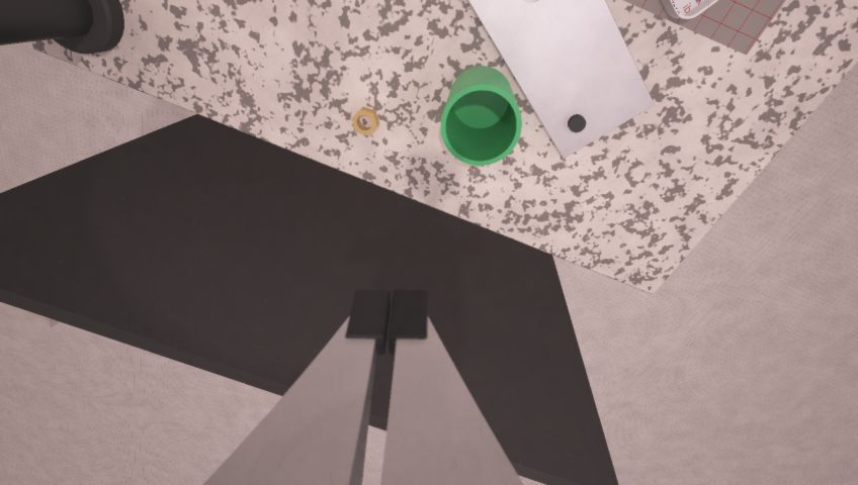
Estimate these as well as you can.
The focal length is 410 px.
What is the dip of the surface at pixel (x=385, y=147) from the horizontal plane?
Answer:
0°
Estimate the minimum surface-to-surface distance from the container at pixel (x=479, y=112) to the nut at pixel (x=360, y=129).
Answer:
8.0 cm
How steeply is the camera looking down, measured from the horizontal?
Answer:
59°
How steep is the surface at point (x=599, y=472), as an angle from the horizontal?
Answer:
90°
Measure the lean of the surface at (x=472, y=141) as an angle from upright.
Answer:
0°
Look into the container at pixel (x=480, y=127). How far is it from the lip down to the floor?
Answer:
10.7 cm
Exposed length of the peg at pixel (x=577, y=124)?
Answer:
0.8 cm
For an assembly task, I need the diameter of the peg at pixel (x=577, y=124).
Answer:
1.7 cm
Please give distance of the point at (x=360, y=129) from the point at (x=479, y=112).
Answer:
13.0 cm
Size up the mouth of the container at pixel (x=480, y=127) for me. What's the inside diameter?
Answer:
5.9 cm
